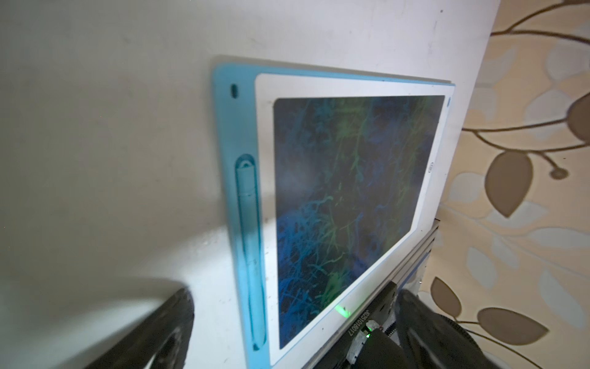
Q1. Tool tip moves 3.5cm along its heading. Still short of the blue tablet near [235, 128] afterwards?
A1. No

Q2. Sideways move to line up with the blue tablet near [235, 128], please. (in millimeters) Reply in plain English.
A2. With respect to the gripper tips, the lateral displacement of the blue tablet near [235, 128] is 24mm left.

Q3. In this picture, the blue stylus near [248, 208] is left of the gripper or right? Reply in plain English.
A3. To bring the tool in line with the blue stylus near [248, 208], nudge it left.

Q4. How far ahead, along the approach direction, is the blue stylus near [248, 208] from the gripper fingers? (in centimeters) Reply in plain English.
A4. The fingertips would come level with the blue stylus near [248, 208] after a forward move of 2.1cm.

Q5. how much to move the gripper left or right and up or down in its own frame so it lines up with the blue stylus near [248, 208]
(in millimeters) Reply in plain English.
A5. In the tool frame, pointing the fingers straight at the blue stylus near [248, 208] calls for a shift of 22mm left and 33mm up.

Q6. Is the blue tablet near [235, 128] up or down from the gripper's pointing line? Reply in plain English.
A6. For pointing at the blue tablet near [235, 128], the required vertical shift in the gripper frame is up.

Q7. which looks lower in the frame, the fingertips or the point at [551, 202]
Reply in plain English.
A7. The fingertips are lower in the frame.

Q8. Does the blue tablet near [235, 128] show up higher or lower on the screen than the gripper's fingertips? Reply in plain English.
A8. In the image, the blue tablet near [235, 128] appears higher than the gripper's fingertips.

